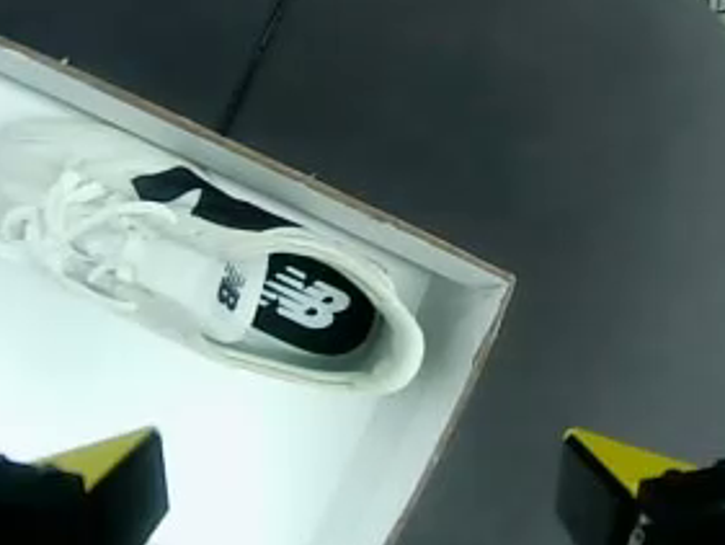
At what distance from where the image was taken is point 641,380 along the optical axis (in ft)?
1.58

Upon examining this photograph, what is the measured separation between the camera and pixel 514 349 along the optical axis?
43.4 centimetres

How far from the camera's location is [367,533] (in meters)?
0.33

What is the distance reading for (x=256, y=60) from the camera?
0.35 meters

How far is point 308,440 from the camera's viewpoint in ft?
1.27

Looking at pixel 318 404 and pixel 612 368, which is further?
pixel 612 368

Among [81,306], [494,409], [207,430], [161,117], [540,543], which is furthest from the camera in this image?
[540,543]

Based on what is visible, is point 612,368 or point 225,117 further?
point 612,368

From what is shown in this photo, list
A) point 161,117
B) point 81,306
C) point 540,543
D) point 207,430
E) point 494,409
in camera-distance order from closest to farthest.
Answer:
point 161,117 < point 81,306 < point 207,430 < point 494,409 < point 540,543

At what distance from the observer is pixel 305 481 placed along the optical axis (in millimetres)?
391

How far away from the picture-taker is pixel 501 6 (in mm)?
396

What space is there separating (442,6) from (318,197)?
21.2 centimetres

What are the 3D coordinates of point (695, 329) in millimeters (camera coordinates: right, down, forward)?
(353, 63, 498)

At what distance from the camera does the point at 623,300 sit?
462mm

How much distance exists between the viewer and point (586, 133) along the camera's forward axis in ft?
1.41

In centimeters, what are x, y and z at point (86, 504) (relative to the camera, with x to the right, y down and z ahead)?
(-4.0, 3.4, 6.7)

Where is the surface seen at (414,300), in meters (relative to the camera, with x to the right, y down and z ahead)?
(0.037, 0.021, 0.393)

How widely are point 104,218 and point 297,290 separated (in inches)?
4.92

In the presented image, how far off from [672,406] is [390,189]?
38.9 cm

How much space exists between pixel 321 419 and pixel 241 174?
19.2 cm

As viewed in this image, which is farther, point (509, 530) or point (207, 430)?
point (509, 530)

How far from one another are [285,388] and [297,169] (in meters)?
0.15

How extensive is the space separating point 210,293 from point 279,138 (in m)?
0.14
